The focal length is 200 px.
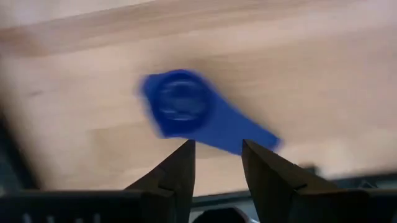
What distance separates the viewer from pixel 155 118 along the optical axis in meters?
0.158

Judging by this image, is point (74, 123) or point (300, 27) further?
point (74, 123)

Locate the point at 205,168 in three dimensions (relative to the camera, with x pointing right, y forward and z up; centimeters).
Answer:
(0.5, 20.2, -5.5)

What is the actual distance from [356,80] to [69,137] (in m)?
0.263

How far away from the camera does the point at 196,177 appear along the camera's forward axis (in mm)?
206

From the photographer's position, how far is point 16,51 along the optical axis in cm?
15.6

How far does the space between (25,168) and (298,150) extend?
0.865 ft

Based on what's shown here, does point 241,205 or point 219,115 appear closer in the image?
point 219,115

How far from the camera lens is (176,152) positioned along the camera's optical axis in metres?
0.085

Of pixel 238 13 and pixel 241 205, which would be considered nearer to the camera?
pixel 238 13

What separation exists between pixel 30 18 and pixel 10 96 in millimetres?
69

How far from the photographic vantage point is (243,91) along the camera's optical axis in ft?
0.571

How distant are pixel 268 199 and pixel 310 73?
13.6cm

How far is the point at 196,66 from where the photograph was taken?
165 millimetres

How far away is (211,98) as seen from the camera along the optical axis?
0.153m

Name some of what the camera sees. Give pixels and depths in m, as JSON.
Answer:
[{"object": "blue cup", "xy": [186, 112], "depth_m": 0.155}]

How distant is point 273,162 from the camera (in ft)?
0.243

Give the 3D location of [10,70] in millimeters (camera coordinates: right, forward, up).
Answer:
(-153, 161, 35)
